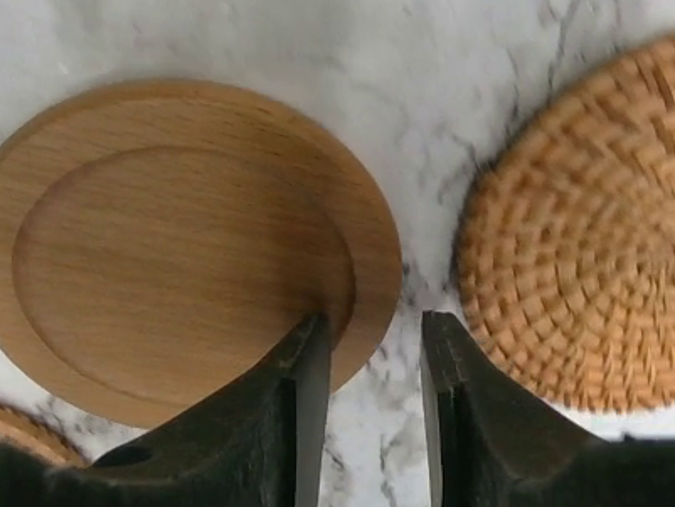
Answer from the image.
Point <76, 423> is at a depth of 18 cm.
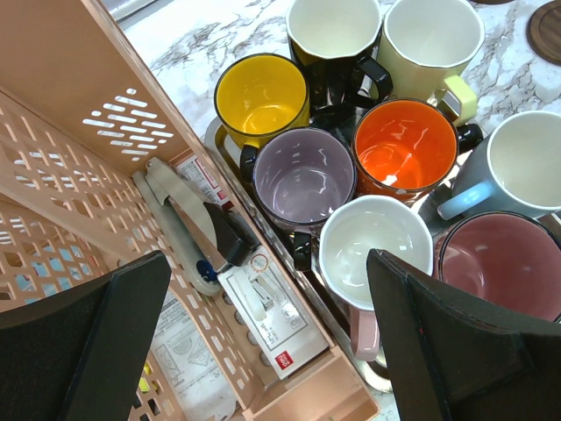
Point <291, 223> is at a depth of 28 cm.
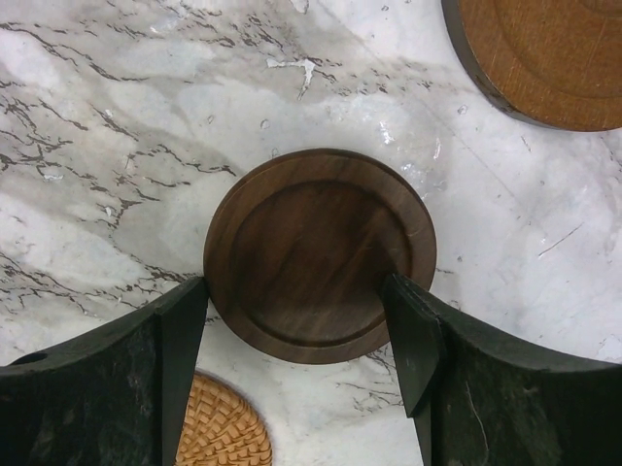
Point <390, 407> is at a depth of 18 cm.
